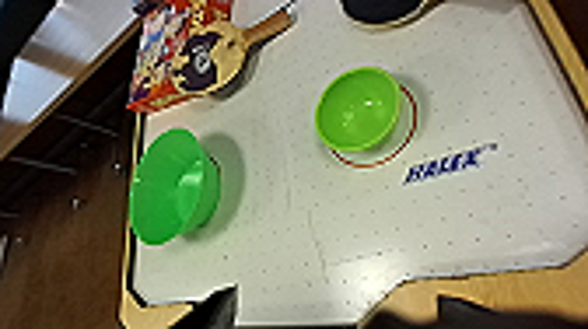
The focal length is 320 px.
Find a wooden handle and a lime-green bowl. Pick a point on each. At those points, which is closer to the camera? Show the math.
Wooden handle: pixel (278, 22), depth ≈ 56.4 cm
Lime-green bowl: pixel (358, 110), depth ≈ 43.3 cm
Comparison: 43.3 < 56.4
Closer to the camera: lime-green bowl
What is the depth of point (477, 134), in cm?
34.5
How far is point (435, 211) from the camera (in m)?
0.35
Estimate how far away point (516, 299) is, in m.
0.28
